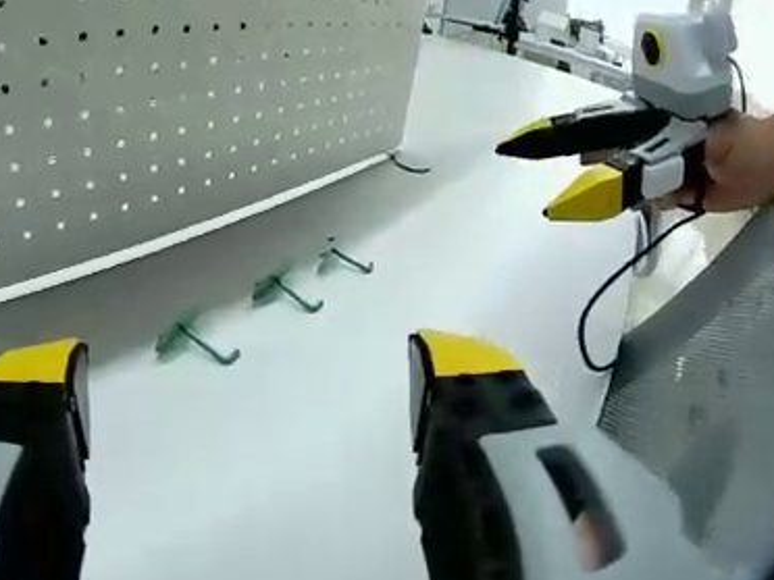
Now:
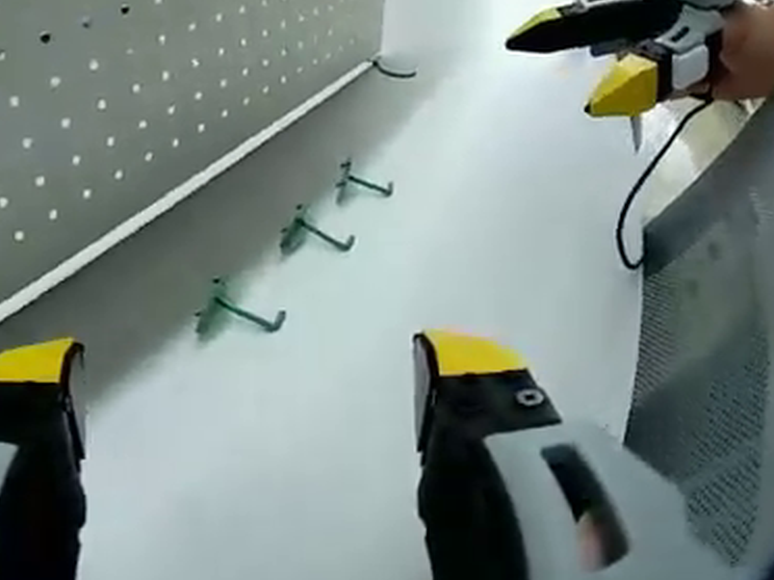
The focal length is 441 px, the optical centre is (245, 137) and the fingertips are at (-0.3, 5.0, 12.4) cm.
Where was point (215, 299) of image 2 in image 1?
[180, 327]
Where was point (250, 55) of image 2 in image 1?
[263, 127]
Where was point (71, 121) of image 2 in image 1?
[92, 151]
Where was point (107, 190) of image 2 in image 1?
[112, 217]
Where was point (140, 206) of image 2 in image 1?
[139, 240]
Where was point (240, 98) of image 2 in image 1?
[248, 165]
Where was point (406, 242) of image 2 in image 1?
[375, 314]
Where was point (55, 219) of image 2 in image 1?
[61, 229]
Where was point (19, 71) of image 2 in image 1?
[56, 100]
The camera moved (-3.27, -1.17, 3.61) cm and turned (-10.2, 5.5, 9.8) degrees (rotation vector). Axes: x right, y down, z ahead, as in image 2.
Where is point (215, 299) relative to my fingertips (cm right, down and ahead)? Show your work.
Match in image 1: (180, 327)
Lens distortion: small
Corrected for the turn = (180, 327) rotated by (10.2, -5.5, -9.8) degrees = (167, 253)
Disparity in x = 167 - 215 = -48 px
Pixels from centre = 167 - 245 = -78 px
Depth = (focal length * move right - pixels from centre * move ahead) / disparity = (441 * (-3.27) - (-78) * 3.61) / (-48) = (-1442.07 - (-281.58)) / (-48) = -1160.49 / (-48) = 24.2 cm
Right of the camera: about -1.7 cm
Down from the camera: about 9.4 cm
From the fingertips = (right, down, depth) - fingertips = (-1.7, 9.4, 24.2) - (-0.3, 5.0, 12.4) = (-1.4, 4.4, 11.8) cm
Between the fingers? no
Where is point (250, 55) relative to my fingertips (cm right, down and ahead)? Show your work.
Match in image 1: (263, 127)
Lens distortion: small
Corrected for the turn = (263, 127) rotated by (10.2, -5.5, -9.8) degrees = (212, 48)
Disparity in x = 212 - 250 = -38 px
Pixels from centre = 212 - 245 = -33 px
Depth = (focal length * move right - pixels from centre * move ahead) / disparity = (441 * (-3.27) - (-33) * 3.61) / (-38) = (-1442.07 - (-119.13)) / (-38) = -1322.94 / (-38) = 34.8 cm
Right of the camera = (x - centre x) * depth / focal length = (250 - 245) * 34.8 / 441 = 0.4 cm
Down from the camera = (y - centre y) * depth / focal length = (55 - 137) * 34.8 / 441 = -6.5 cm
From the fingertips = (right, down, depth) - fingertips = (0.4, -6.5, 34.8) - (-0.3, 5.0, 12.4) = (0.7, -11.5, 22.4) cm
Between the fingers? no
